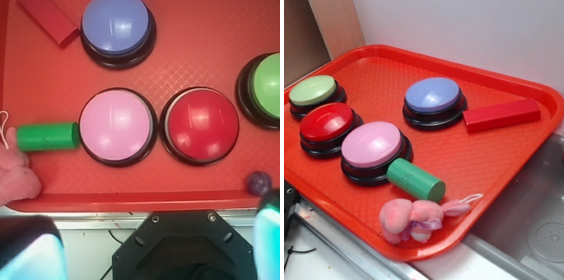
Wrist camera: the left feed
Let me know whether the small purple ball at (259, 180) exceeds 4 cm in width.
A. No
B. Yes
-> A
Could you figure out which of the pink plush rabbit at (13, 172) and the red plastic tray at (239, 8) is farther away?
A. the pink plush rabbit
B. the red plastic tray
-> B
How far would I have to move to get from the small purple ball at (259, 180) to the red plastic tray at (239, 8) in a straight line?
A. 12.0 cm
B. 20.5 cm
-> B
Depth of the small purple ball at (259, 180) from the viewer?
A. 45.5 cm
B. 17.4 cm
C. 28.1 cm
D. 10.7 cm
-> C
